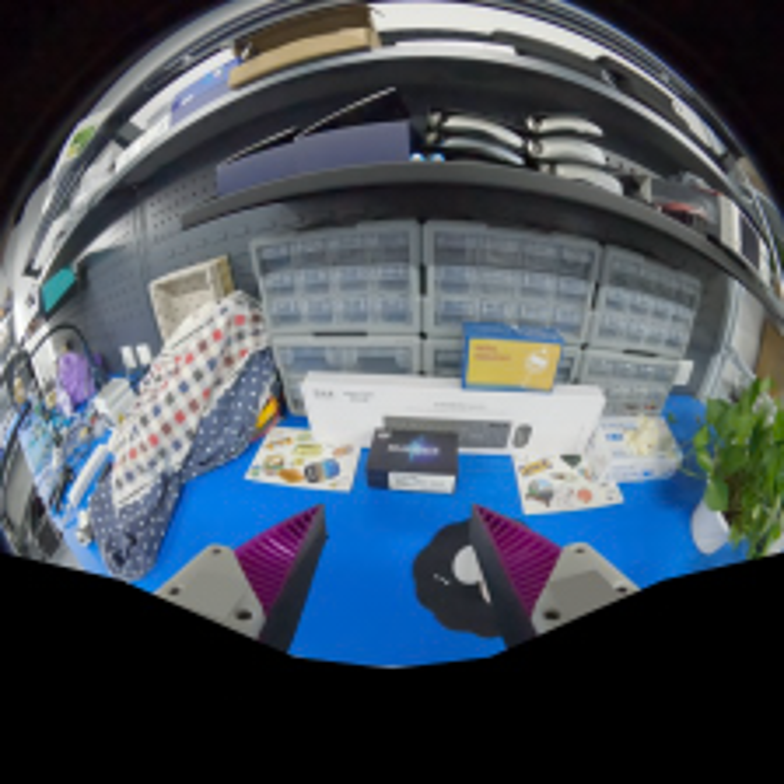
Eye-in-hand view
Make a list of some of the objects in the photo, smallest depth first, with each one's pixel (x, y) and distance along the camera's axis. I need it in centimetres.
purple object: [526, 558]; 9.7 cm
black round mat: [460, 607]; 31.6 cm
plastic drawer cabinet: [474, 274]; 43.0 cm
cardboard box: [495, 355]; 43.1 cm
plastic drawer cabinet: [365, 278]; 46.3 cm
sticker sheet: [554, 484]; 46.8 cm
small black box: [404, 460]; 48.1 cm
plastic drawer cabinet: [631, 386]; 48.7 cm
checkered cloth: [204, 358]; 50.2 cm
plastic drawer cabinet: [439, 355]; 51.7 cm
cardboard box: [341, 407]; 53.3 cm
plastic drawer cabinet: [295, 355]; 56.4 cm
sticker sheet: [292, 456]; 56.6 cm

